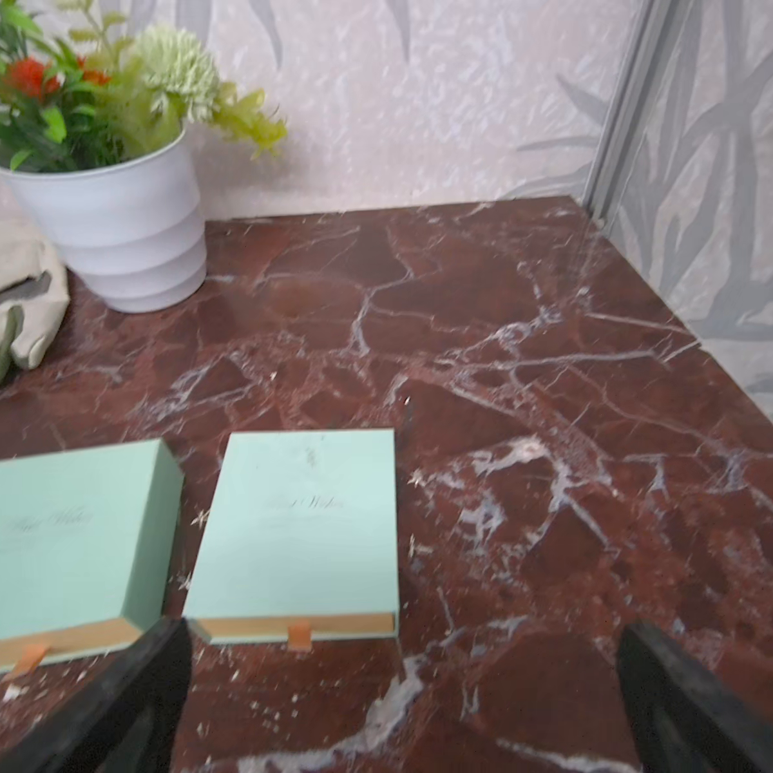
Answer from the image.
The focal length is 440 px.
The distance from the fingertips to the mint cardboard drawer box at (50, 562) is 19.1 cm.
From the end effector fingertips to the marble at (604, 492) it is 21.1 cm.
